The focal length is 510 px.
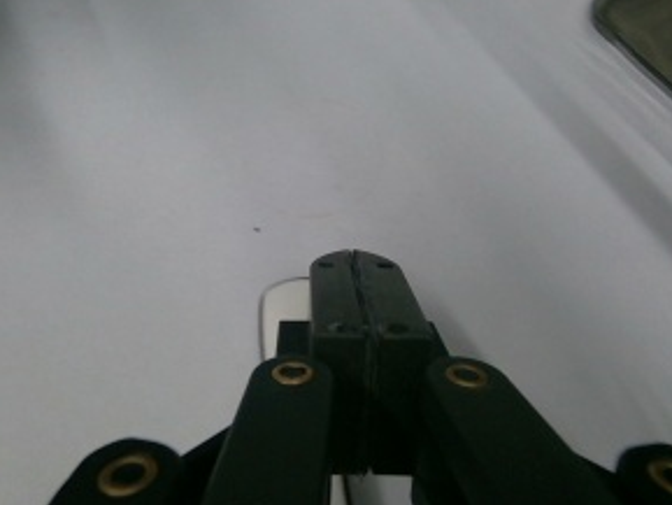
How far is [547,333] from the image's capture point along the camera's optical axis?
0.122m

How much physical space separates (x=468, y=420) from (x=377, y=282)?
0.032 metres

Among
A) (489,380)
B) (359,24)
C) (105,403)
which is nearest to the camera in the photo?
(489,380)

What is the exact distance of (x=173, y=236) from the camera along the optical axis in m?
0.136

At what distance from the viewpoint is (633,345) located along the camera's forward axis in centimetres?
12.0

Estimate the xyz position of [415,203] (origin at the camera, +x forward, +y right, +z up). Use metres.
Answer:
(0.136, 0.021, 0.013)

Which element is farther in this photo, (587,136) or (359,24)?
(359,24)

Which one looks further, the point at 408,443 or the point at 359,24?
the point at 359,24

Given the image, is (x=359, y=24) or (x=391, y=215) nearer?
(x=391, y=215)

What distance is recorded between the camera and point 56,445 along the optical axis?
0.382 ft

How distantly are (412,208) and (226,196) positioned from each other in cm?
5.1

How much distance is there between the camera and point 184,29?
166 mm

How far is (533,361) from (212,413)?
7.6 cm

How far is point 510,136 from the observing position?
0.469 feet

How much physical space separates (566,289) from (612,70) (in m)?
0.069

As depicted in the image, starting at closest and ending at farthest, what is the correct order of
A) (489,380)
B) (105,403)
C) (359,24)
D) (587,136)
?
1. (489,380)
2. (105,403)
3. (587,136)
4. (359,24)

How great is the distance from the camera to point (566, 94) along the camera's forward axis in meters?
0.147

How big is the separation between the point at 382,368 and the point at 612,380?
7.3 centimetres

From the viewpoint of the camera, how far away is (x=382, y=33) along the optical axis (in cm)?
16.0

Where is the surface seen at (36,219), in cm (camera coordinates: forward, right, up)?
(14.1, -8.8, 0.9)

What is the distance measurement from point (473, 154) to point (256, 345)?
0.254 ft

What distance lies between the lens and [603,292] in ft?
0.410

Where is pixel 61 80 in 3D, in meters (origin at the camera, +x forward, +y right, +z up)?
(0.161, -0.091, 0.057)
